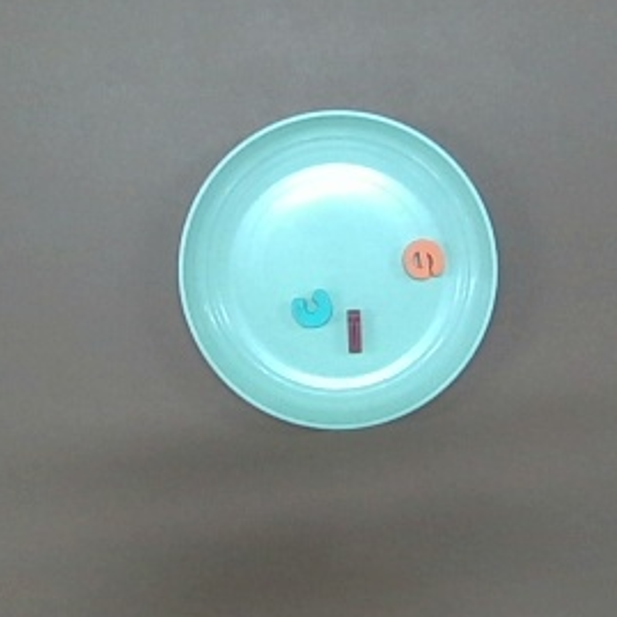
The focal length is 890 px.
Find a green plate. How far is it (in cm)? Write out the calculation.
Location: (301, 225)
Endpoints: (180, 269), (496, 269)
Span in pixels = 496 - 180 = 316 px
Real span ≈ 19.6 cm
Distance from the camera = focal length * real span / span in pixels = 890 * 19.6 / 316 = 55.2 cm
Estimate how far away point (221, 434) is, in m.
0.590
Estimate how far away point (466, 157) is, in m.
0.566
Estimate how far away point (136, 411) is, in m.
0.588
